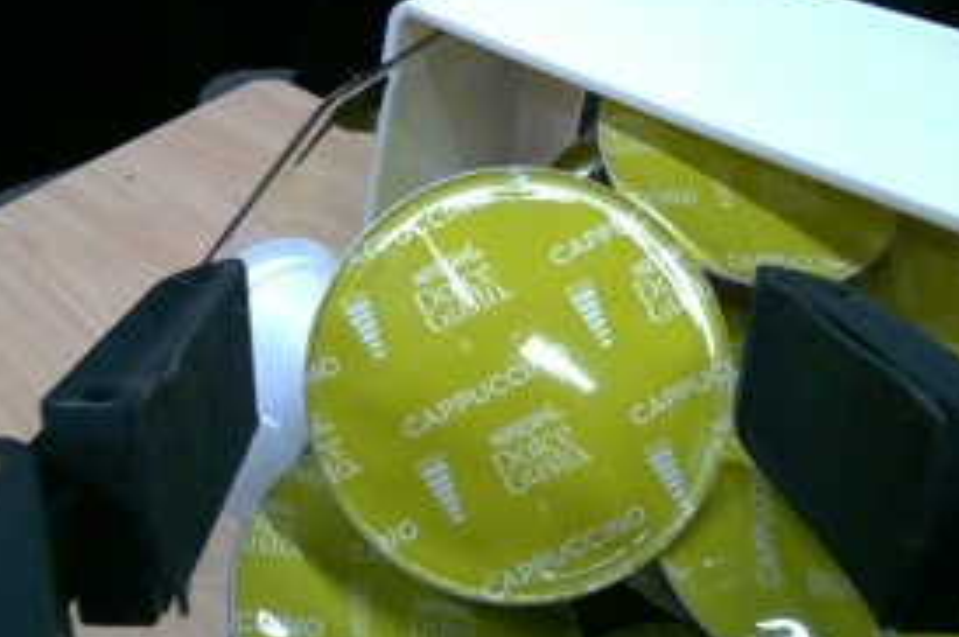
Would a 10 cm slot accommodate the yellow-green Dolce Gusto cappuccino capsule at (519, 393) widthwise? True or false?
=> true
